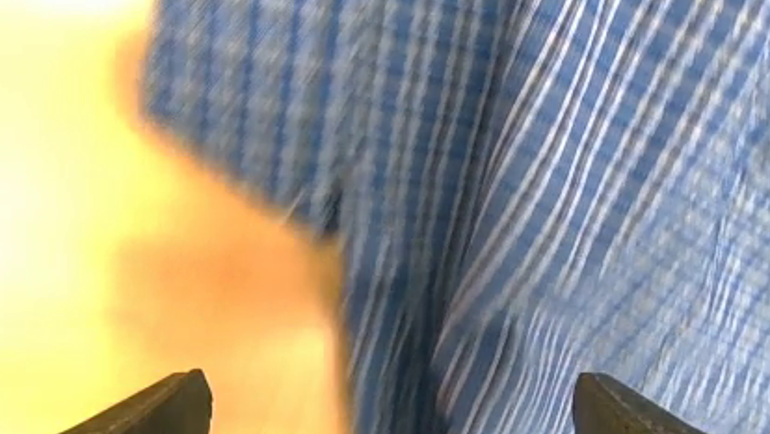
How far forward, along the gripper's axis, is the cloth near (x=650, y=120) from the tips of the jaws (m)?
Around 0.054 m

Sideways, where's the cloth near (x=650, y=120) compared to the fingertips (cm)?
Right 5.8 cm

